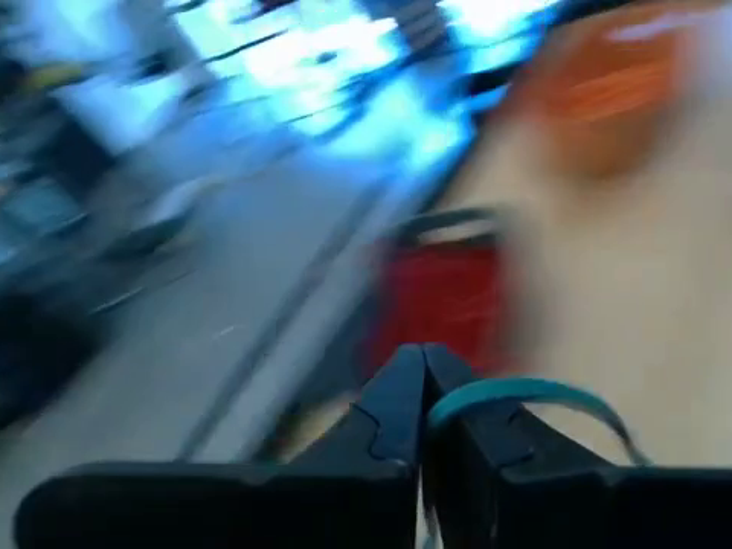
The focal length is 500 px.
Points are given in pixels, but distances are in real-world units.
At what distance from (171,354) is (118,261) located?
0.97 metres

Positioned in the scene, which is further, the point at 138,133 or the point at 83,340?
the point at 138,133

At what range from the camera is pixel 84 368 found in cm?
242.6

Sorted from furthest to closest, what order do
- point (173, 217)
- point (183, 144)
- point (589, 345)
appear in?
point (183, 144), point (173, 217), point (589, 345)

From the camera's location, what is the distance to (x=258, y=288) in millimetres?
2128

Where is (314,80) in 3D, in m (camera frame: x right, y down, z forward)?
(-0.326, -1.247, 3.183)

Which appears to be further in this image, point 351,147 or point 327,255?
point 351,147

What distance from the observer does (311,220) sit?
7.525 ft

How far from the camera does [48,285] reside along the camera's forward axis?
2.50 metres

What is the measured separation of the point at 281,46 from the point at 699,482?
11.605ft

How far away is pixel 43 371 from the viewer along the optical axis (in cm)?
231.8

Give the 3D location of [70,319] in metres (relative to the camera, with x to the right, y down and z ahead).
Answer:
(-1.442, 0.220, 2.432)

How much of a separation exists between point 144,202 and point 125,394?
4.562 feet

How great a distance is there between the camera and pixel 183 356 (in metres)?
2.06

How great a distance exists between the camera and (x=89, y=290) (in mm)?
2693

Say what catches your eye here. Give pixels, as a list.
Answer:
- teal rubber band (537, 395)

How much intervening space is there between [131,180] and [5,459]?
1.62m

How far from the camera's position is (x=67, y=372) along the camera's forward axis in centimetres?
238.6
